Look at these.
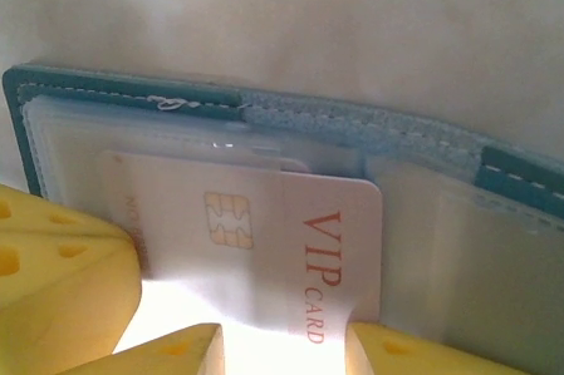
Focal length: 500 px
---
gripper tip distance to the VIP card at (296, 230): 2.4 cm.
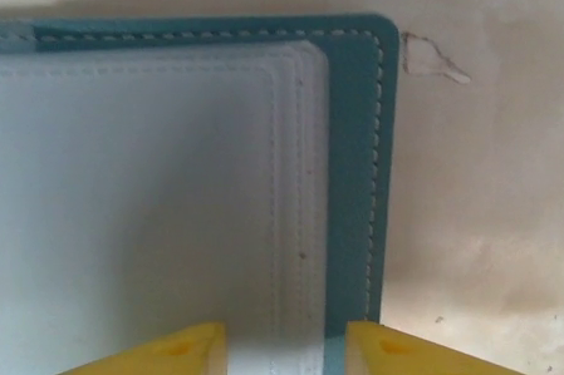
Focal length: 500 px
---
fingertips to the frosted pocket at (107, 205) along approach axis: 0.6 cm.
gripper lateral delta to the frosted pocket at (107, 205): 3.2 cm left.
